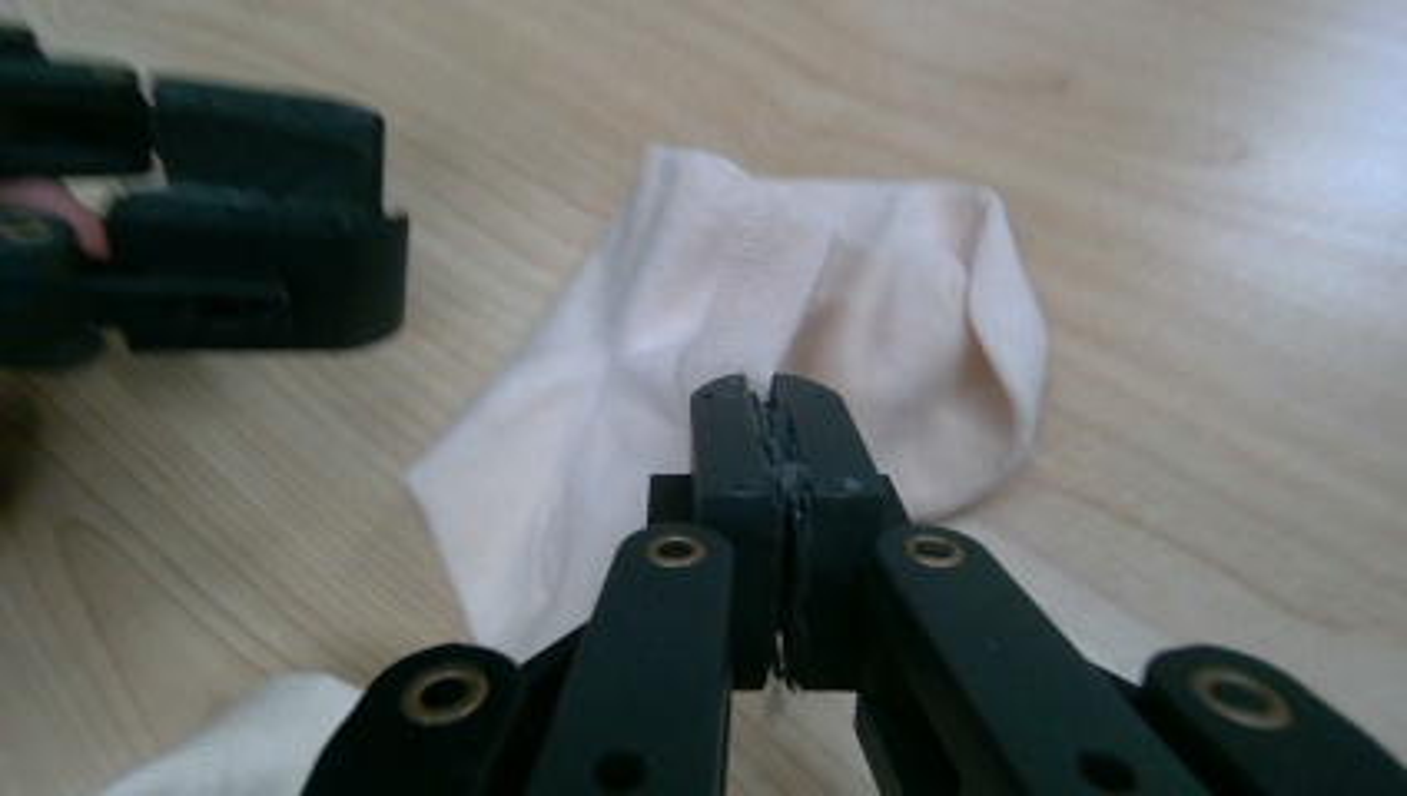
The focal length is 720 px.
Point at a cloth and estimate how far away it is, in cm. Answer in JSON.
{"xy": [827, 280], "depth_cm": 14.4}
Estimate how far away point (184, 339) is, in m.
0.108
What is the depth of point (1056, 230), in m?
0.157
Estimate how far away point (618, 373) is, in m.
0.135
